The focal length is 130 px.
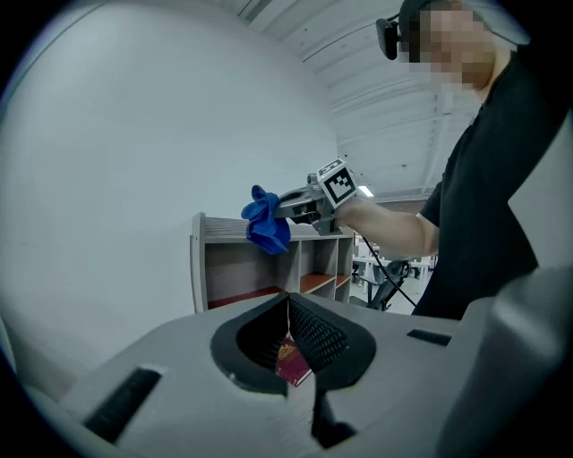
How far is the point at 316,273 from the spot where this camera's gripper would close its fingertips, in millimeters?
685

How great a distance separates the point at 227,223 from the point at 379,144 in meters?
2.94

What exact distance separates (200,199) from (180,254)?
168mm

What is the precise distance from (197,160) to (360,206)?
1.532ft

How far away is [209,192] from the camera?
37.8 centimetres

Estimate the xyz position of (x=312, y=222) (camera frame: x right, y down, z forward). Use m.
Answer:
(0.060, -0.011, 0.312)

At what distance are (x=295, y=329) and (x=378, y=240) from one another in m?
0.28

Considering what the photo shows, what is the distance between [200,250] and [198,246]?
1.5 cm

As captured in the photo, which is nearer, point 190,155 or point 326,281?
point 190,155

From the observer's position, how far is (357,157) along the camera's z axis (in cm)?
258.9

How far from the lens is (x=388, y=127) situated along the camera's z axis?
1.28m

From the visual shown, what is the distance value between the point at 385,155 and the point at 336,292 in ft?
9.80

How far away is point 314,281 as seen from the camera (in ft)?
2.01

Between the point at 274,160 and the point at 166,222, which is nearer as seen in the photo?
the point at 166,222

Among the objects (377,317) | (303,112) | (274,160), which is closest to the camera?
(377,317)

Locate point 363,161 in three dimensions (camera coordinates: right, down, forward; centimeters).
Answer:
(177.5, -150.9, 268.2)

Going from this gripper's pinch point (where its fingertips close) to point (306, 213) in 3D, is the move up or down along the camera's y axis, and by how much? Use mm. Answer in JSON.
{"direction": "up", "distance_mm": 82}

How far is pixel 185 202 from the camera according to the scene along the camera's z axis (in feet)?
1.09

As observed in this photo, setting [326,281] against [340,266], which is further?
[340,266]

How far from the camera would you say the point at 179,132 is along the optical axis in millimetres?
298

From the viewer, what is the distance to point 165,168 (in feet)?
0.93

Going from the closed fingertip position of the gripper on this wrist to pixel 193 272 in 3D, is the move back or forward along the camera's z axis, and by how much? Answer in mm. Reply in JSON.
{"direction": "forward", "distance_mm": 199}

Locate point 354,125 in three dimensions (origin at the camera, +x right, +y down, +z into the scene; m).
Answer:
(1.037, -1.561, 1.663)

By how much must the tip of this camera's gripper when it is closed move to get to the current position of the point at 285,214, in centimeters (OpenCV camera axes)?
(-1.1, -8.0, 17.1)

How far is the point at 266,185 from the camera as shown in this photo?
0.53 m

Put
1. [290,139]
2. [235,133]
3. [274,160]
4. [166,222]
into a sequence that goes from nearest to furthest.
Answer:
[166,222] → [235,133] → [274,160] → [290,139]

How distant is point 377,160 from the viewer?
8.349 feet
